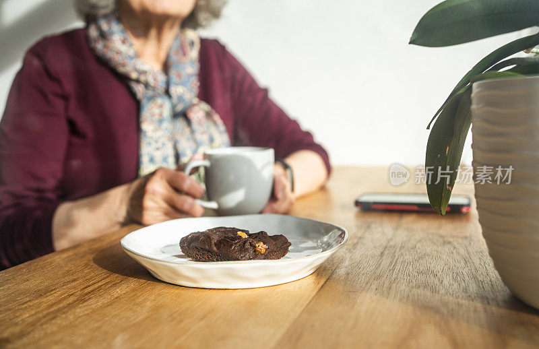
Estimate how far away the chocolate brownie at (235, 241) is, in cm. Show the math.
Edge pixels: (179, 244), (291, 244)
Physical size across the line of sight ≈ 9.1 cm
Size in pixels = 291 − 179 = 112 px
Focal length ≈ 430 px
Distance = focal length × physical size / size in pixels = 430 × 9.1 / 112 = 34.9 cm
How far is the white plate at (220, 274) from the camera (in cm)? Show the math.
Edge pixels: (122, 248), (348, 238)
Physical size across the line of sight ≈ 19.9 cm
Size in pixels = √((348 − 122)² + (248 − 238)²) = 226 px
Distance = focal length × physical size / size in pixels = 430 × 19.9 / 226 = 37.9 cm
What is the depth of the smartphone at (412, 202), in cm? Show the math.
Edge pixels: (354, 201), (471, 204)
Physical size across the line of sight ≈ 16.9 cm
Size in pixels = √((471 − 354)² + (204 − 201)²) = 117 px
Distance = focal length × physical size / size in pixels = 430 × 16.9 / 117 = 62.1 cm
